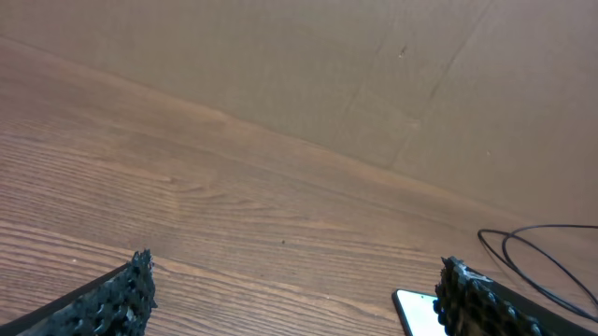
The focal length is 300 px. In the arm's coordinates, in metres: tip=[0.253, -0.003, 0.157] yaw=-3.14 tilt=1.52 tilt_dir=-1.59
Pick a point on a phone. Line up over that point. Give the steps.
Phone: pixel (414, 303)
Going straight down, the gripper lands: below the image
Error right in the image ≈ 0.206 m
Error up in the image ≈ 0.157 m
Image right, in the arm's axes = (cos(yaw), sin(yaw)) = (cos(-3.14), sin(-3.14)) = (-1.000, -0.002)
Image up, in the arm's axes = (-sin(yaw), cos(yaw)) = (0.002, -1.000)
Move = error right × image right + error up × image up = 0.206 × (-1.000, -0.002) + 0.157 × (0.002, -1.000) = (-0.206, -0.157) m
Target = tip + move = (0.253, -0.003) + (-0.206, -0.157) = (0.047, -0.160) m
Distance to move = √((-0.206)² + (-0.157)²) = 0.259 m
Lined up before moving (within 0.02 m)? 0.259 ≥ 0.02, so no
